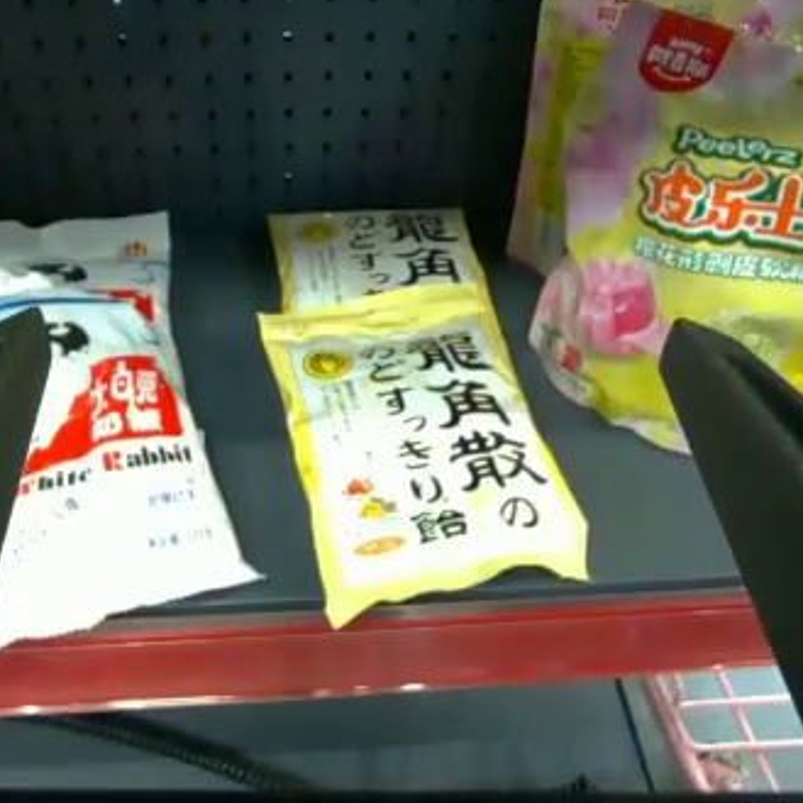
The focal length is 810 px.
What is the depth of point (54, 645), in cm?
32.1
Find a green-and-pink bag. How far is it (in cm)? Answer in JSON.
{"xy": [721, 169], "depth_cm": 32.6}
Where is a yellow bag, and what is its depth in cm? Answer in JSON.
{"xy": [438, 423], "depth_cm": 37.2}
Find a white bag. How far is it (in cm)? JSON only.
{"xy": [96, 452], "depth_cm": 33.1}
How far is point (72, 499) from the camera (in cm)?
32.1
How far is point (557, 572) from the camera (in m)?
0.336
